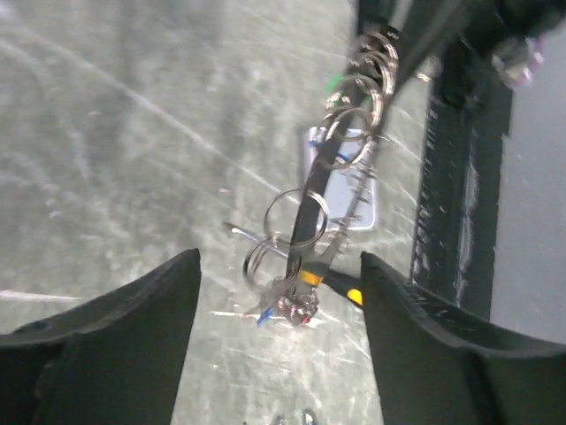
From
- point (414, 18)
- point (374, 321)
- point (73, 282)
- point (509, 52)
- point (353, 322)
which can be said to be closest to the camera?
point (374, 321)

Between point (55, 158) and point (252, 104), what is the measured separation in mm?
184

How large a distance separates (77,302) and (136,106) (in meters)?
0.180

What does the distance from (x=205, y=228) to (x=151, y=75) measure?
151mm

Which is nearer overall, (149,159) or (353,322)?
(149,159)

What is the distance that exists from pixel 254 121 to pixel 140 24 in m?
0.136

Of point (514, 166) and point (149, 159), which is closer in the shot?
point (149, 159)

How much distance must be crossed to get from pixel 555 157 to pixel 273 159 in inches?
16.01

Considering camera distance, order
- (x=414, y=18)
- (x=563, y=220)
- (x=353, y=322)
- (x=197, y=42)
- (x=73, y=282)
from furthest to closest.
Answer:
(x=563, y=220) → (x=353, y=322) → (x=197, y=42) → (x=73, y=282) → (x=414, y=18)

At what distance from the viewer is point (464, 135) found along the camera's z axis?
1.524ft

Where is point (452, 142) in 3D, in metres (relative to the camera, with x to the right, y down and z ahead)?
(0.207, -0.085, 0.458)

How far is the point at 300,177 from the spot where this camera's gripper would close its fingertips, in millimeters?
254

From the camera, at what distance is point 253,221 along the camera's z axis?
1.244 ft

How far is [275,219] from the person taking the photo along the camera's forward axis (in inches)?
15.21

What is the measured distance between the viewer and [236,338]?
367mm

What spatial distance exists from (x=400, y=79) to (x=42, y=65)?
318mm

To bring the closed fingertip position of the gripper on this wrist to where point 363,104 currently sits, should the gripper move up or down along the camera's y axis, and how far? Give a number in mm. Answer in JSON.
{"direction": "up", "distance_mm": 64}

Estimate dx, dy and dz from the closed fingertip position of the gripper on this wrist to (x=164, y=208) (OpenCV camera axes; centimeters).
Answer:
(-10.8, -2.2, 20.5)

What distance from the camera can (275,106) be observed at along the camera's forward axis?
39.4cm

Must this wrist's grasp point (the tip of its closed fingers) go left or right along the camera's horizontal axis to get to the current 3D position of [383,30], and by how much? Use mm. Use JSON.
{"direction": "right", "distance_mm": 41}

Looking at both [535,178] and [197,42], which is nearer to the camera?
[197,42]

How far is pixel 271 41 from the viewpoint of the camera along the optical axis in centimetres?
39.7

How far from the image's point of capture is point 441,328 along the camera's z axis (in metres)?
0.077

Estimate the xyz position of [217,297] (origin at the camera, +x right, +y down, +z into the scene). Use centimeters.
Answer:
(-6.1, 8.1, 36.4)

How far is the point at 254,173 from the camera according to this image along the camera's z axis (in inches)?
15.05

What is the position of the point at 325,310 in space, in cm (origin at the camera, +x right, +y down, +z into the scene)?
(4.4, 10.2, 39.6)

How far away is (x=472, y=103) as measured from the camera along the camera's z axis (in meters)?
0.467
